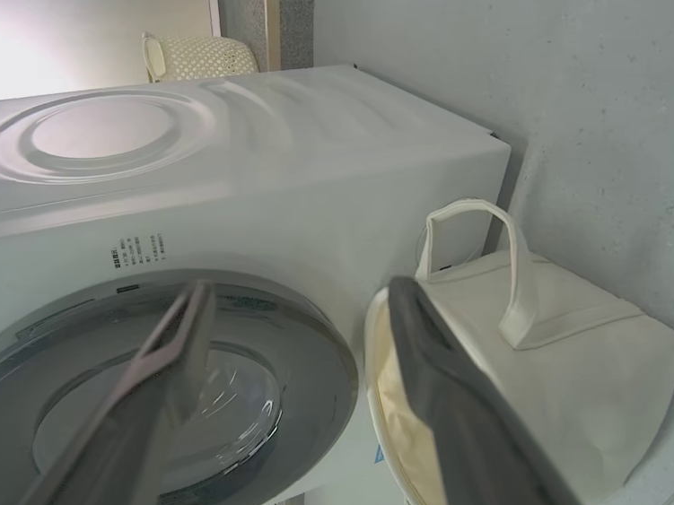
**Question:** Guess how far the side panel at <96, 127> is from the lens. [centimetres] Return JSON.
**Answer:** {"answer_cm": 49.2}

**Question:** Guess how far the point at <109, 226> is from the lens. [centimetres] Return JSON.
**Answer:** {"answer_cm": 36.5}

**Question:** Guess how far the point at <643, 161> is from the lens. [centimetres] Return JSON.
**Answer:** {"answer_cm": 40.7}

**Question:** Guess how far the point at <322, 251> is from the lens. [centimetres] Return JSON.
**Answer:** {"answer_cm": 47.6}

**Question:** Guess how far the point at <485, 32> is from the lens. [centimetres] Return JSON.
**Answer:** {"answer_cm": 54.6}

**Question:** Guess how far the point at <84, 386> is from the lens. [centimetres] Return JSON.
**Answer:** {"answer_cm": 44.0}

